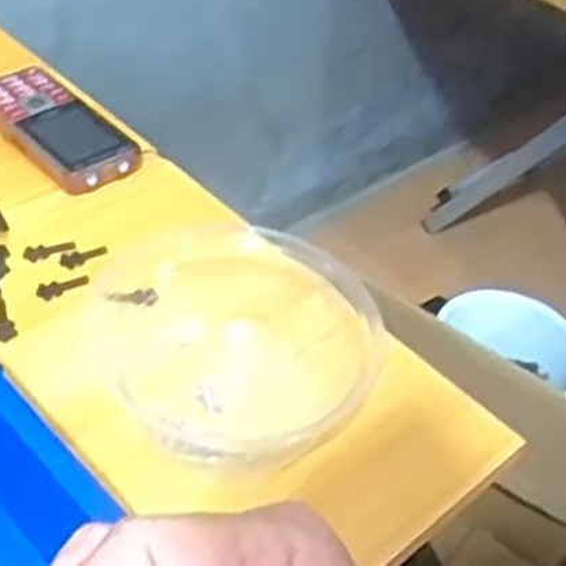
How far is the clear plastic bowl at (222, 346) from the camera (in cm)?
50.6
